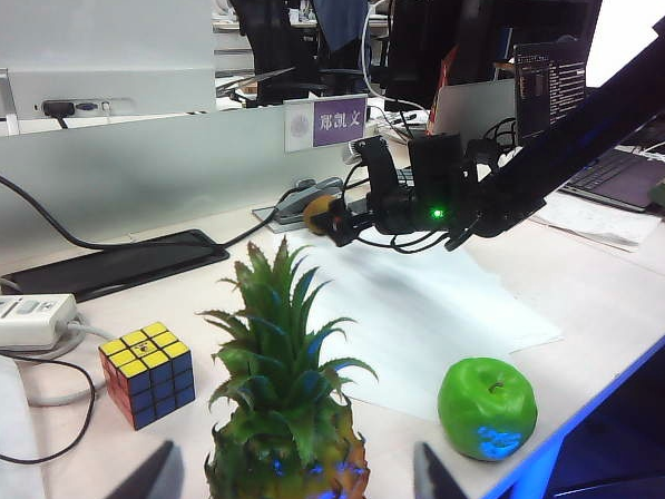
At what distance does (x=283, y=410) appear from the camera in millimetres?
271

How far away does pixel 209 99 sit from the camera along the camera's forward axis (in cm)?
89.6

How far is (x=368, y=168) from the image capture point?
0.66 metres

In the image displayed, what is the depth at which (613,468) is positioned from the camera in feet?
4.02

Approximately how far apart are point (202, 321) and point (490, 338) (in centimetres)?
32.9

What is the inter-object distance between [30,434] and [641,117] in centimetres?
55.8

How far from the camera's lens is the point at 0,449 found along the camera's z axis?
0.39 m

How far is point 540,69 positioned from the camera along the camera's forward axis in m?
1.05

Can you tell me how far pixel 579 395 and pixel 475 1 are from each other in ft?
3.19

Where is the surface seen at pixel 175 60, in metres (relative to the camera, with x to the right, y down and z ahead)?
(-0.258, -0.311, 0.841)

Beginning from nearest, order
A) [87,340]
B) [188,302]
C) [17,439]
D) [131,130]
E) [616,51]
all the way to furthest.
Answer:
[17,439]
[87,340]
[188,302]
[131,130]
[616,51]

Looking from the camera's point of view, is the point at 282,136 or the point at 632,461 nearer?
the point at 282,136

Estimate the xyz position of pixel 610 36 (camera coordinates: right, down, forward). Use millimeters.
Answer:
(681, -522, 1224)

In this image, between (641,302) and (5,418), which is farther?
(641,302)

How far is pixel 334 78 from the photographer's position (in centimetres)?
273.0

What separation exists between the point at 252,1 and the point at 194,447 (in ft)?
7.79

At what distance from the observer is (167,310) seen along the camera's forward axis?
1.959ft

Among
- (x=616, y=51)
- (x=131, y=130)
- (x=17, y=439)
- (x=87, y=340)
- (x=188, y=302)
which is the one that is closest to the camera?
(x=17, y=439)

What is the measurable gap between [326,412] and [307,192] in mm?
565

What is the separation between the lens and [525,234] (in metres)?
0.82

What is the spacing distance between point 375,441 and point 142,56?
2.275ft

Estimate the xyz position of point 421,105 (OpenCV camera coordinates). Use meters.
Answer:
(0.226, -0.365, 1.275)

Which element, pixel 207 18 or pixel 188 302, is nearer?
pixel 188 302
